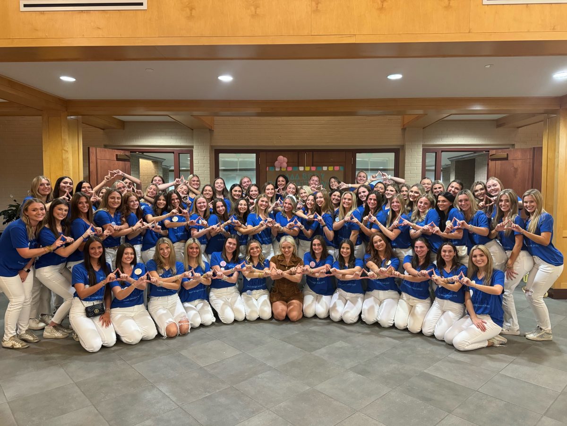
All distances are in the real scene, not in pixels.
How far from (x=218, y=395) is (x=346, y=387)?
1.06 m

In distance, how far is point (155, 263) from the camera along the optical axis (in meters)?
4.44

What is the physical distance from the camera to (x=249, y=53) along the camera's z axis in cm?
373

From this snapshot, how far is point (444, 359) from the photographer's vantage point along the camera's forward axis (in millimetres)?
3754

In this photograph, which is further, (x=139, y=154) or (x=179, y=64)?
(x=139, y=154)

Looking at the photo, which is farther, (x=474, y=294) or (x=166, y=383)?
(x=474, y=294)

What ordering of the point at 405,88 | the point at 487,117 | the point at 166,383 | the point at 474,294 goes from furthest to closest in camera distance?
the point at 487,117, the point at 405,88, the point at 474,294, the point at 166,383

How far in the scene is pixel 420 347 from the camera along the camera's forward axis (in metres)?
4.05

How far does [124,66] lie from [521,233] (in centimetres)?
483

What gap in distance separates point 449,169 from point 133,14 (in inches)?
361

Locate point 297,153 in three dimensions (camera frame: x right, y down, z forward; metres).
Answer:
(0.34, -1.40, 9.09)

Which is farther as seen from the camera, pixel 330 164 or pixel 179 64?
pixel 330 164

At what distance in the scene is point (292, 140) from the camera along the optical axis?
29.5 feet

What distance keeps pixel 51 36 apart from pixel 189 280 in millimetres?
2872

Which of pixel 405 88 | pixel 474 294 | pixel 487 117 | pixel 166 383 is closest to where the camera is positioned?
pixel 166 383

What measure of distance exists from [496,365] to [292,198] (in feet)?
9.95

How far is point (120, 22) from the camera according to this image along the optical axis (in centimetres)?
358

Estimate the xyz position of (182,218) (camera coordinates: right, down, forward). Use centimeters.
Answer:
(-137, 7, 520)

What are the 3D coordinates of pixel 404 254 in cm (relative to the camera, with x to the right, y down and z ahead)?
(153, 53, 490)

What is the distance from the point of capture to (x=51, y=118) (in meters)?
6.04

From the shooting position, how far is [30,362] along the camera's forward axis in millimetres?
3717

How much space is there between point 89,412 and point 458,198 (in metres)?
4.30

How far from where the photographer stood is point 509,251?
4.54 metres
